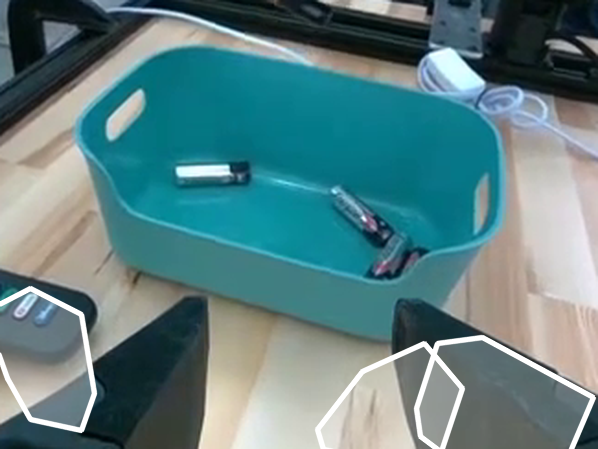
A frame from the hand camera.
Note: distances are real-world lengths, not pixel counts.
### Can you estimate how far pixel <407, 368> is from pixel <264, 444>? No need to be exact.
17 centimetres

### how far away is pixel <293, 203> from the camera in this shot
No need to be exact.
38 centimetres from the camera.

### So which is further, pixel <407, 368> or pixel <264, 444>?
Looks like pixel <264, 444>.

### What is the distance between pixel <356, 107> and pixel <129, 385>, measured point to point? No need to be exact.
Roughly 31 centimetres in a straight line.

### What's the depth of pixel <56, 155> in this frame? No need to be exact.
Roughly 39 centimetres.

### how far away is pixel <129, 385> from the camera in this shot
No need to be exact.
Around 7 centimetres.

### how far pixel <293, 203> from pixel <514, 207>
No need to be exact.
I'd say 15 centimetres.

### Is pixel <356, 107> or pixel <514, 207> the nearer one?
Pretty sure it's pixel <356, 107>.

